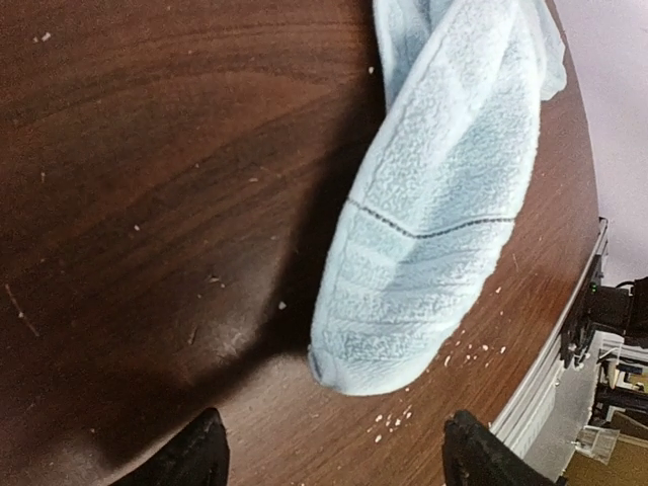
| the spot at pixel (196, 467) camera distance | 7cm |
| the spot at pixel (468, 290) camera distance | 14cm |
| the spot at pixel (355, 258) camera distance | 12cm |
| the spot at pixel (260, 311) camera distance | 12cm |
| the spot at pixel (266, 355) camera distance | 12cm |
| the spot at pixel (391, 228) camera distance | 13cm |
